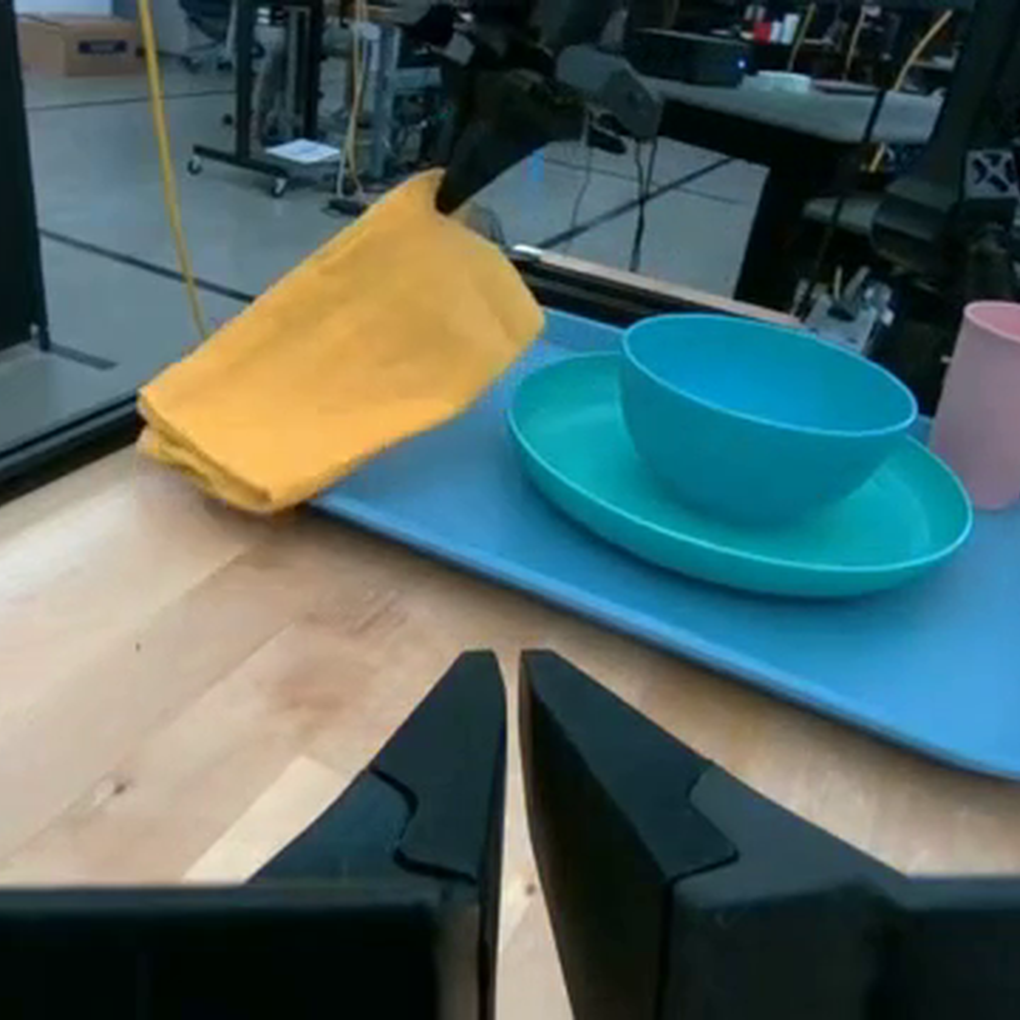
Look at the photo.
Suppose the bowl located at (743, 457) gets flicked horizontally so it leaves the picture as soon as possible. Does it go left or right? Right.
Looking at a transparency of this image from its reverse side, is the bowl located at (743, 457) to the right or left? Left.
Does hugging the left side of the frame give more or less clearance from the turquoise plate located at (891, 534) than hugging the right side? More.
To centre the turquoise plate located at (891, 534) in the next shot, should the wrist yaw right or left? Right.
